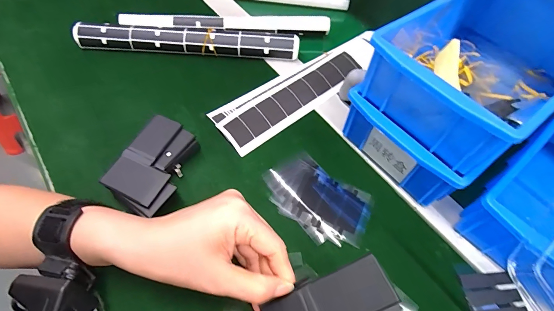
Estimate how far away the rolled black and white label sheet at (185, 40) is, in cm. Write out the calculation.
Edges: (72, 35), (299, 47)
Actual size ≈ 30.5 cm
Size in pixels = √((299 - 72)² + (47 - 35)²) = 227 px
Focal length ≈ 310 px
Depth = focal length × actual size / size in pixels = 310 × 30.5 / 227 = 41.7 cm
